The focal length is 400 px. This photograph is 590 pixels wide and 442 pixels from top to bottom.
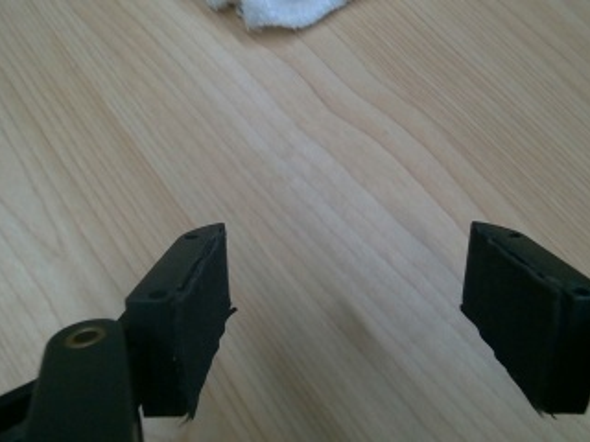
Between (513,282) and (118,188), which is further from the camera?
(118,188)

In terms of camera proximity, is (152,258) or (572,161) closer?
(152,258)

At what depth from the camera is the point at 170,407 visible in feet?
0.226

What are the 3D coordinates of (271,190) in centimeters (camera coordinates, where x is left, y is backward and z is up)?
(0.8, -14.5, 1.1)

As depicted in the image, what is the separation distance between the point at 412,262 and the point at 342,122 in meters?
0.061

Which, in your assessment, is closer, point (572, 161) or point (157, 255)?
point (157, 255)

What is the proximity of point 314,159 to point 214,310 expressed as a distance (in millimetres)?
82

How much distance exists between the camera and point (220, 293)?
0.297 feet

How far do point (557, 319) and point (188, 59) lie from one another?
15.0 centimetres

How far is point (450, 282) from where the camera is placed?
0.467 ft

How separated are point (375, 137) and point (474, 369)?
9.3 centimetres

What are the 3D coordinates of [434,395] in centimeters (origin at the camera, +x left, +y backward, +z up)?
(-4.6, -12.8, -5.7)

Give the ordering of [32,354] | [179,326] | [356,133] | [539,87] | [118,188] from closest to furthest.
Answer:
1. [179,326]
2. [32,354]
3. [118,188]
4. [356,133]
5. [539,87]

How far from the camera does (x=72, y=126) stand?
0.468 ft

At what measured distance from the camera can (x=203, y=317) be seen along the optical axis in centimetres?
7.9

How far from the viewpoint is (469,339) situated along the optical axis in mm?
136

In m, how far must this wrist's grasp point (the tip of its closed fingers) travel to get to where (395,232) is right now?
0.041

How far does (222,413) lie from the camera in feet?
0.389

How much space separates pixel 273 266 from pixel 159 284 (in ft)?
0.220

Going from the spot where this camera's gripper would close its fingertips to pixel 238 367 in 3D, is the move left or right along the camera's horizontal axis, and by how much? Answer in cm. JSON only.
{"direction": "left", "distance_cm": 3.1}

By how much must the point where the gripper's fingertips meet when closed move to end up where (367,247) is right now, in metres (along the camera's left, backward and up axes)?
(-0.012, -0.031, -0.003)

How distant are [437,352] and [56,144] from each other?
0.485 ft

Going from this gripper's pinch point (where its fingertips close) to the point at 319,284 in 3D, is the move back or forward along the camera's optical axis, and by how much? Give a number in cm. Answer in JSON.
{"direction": "forward", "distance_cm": 2.4}

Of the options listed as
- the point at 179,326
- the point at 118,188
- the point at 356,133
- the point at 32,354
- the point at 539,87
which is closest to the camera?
the point at 179,326

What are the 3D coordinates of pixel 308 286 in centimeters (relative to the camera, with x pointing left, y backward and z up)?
(-0.5, -13.5, -2.2)

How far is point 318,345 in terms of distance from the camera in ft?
0.423

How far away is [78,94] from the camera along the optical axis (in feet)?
0.483
